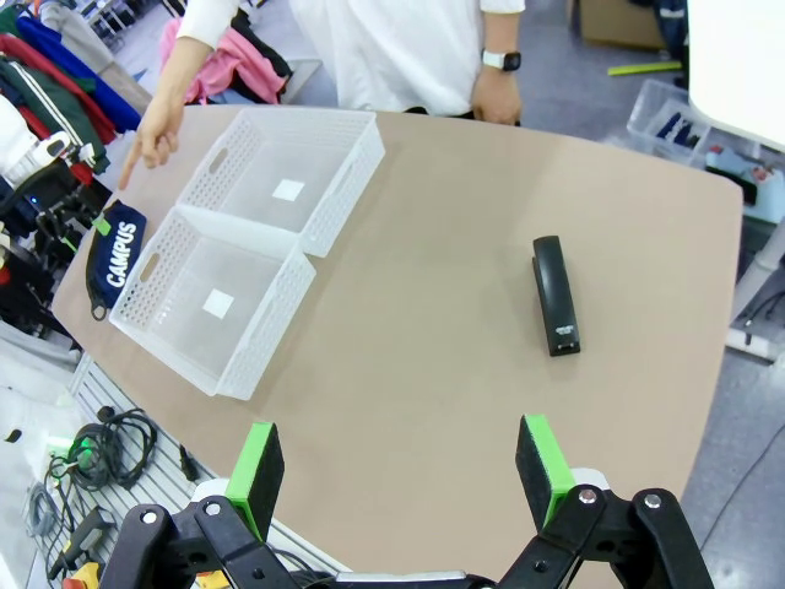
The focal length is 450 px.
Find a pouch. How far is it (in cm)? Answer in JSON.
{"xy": [118, 258], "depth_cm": 72.0}
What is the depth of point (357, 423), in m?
0.48
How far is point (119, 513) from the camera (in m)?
0.69
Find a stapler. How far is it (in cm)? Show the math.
Pixel: (555, 296)
Edge pixels: (544, 237), (566, 353)
Span in pixels = sqrt((566 - 544)^2 + (353 - 237)^2) = 118 px
Physical span ≈ 11.9 cm
Distance from the camera = focal length * physical span / span in pixels = 450 * 11.9 / 118 = 45.4 cm
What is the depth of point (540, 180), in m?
0.53
